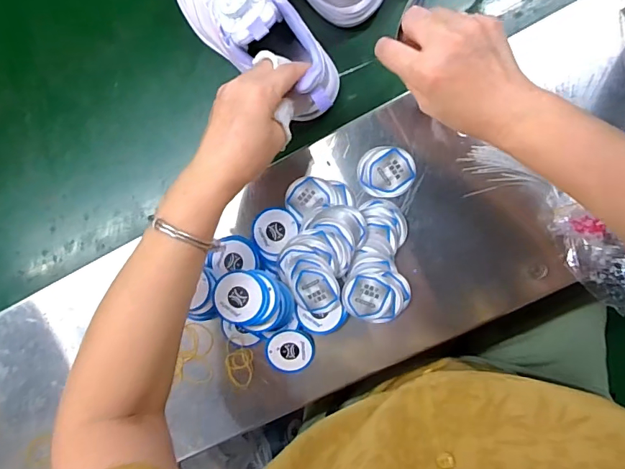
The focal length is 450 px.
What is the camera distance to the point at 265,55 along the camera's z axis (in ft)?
1.241

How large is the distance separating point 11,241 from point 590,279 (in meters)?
0.613

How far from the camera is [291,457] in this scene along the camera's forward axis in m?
0.325

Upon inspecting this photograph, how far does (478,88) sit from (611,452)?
0.248 meters

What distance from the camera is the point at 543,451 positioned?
29.6 centimetres

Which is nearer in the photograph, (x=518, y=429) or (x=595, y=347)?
(x=518, y=429)

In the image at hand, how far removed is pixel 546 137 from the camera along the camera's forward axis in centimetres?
31.7

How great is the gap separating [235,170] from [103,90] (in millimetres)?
253

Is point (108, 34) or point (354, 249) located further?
point (108, 34)

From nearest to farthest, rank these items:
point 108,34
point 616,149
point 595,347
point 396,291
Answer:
point 616,149, point 396,291, point 108,34, point 595,347

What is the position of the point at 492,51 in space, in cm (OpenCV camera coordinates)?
(12.9, -13.1, 32.0)

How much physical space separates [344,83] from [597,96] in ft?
0.787

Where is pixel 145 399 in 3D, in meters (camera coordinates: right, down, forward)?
(-0.123, 0.122, 0.330)

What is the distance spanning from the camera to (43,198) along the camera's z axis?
1.676ft

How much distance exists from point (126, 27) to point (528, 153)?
44.1cm

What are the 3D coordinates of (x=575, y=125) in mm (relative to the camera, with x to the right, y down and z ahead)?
(185, -77, 314)

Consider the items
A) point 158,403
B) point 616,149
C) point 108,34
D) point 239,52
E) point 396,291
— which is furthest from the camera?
point 108,34

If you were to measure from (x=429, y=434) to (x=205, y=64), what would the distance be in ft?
1.401

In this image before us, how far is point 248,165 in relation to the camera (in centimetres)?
35.9

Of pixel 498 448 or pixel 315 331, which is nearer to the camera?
pixel 498 448

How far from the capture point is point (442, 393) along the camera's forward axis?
1.211ft

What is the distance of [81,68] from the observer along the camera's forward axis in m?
0.504

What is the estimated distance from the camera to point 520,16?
447mm
